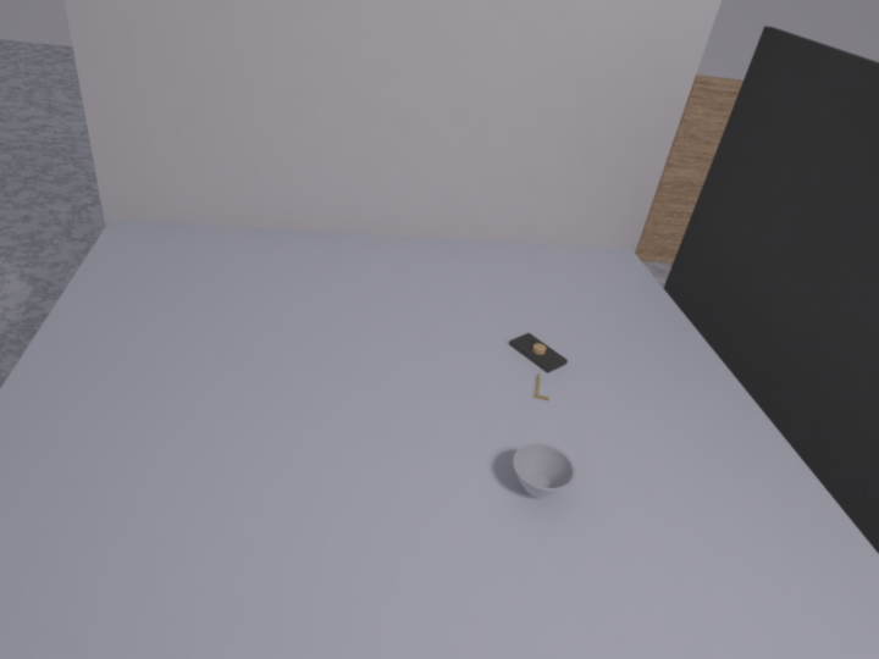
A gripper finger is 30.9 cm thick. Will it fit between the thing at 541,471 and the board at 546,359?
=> No.
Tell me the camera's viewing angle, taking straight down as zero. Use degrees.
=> Around 56 deg.
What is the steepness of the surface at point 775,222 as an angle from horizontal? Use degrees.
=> Around 90 deg.
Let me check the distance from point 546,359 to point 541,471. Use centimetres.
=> Around 26.2 cm.
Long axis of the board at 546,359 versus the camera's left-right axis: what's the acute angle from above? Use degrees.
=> Around 50 deg.
